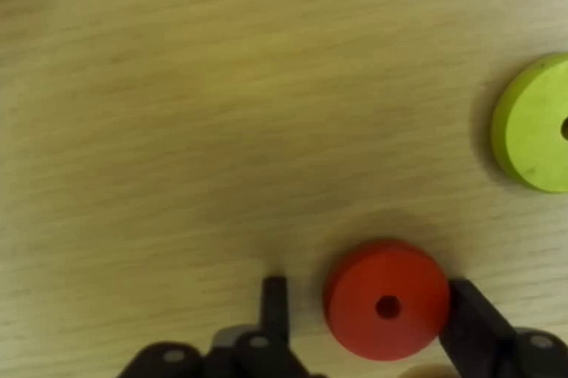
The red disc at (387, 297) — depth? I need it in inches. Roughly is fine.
6in
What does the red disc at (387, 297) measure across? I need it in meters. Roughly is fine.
0.03m
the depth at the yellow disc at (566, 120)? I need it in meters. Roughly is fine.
0.15m
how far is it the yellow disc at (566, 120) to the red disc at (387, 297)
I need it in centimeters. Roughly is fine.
7cm
